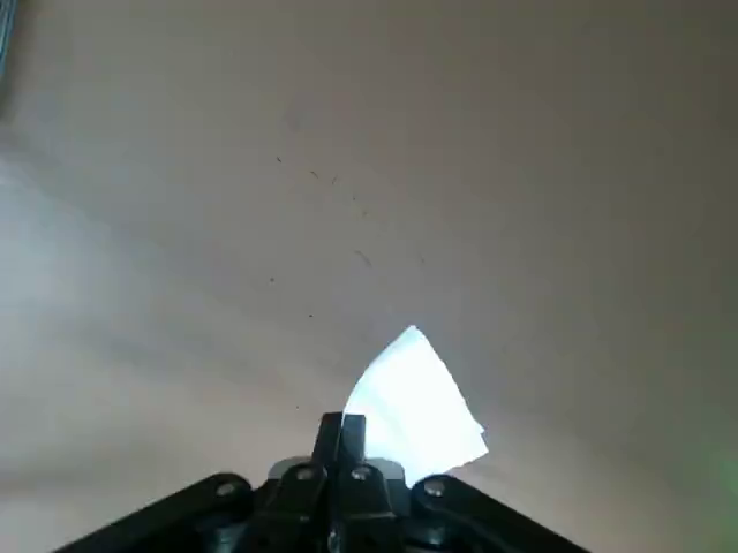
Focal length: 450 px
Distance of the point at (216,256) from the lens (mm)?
About 457 millimetres.
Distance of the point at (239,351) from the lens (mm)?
About 490 millimetres.
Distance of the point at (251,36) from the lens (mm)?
About 393 millimetres.
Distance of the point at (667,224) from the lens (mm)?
About 440 millimetres.
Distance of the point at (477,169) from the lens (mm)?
About 427 millimetres.
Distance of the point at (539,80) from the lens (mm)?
About 401 millimetres.
